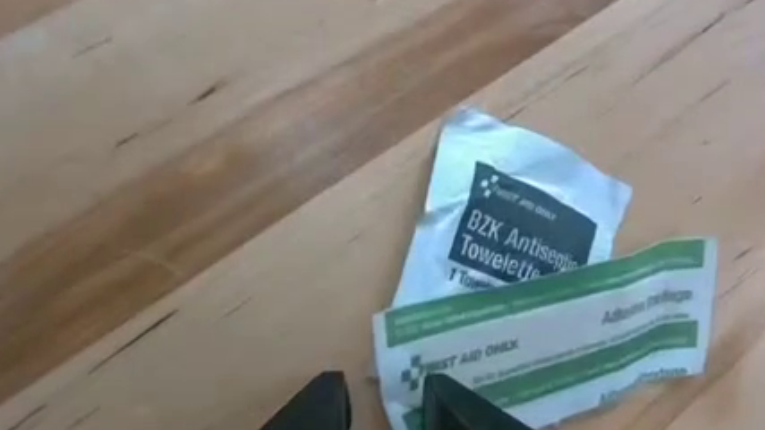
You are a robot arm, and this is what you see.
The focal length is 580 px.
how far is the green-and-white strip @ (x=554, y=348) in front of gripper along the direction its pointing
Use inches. 0.8
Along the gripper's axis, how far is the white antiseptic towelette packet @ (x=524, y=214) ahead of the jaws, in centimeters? 2.3
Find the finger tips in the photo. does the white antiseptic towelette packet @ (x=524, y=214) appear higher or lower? higher
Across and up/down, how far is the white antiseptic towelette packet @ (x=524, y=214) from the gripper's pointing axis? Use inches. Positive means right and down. [1.2, -1.2]
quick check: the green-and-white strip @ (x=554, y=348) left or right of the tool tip right
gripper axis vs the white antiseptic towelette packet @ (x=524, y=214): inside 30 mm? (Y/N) N
